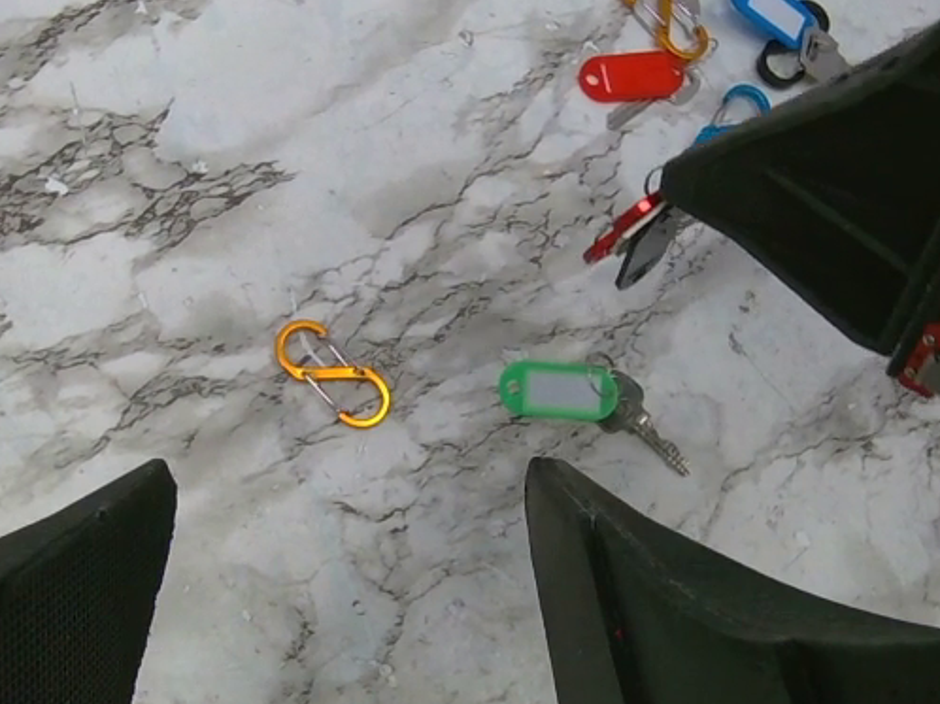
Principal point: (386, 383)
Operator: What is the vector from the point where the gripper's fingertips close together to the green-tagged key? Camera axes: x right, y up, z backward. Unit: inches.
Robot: [2.7, 0.7, -5.8]
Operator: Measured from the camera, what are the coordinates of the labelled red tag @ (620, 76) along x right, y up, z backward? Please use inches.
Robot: [4.1, 5.4, -12.9]
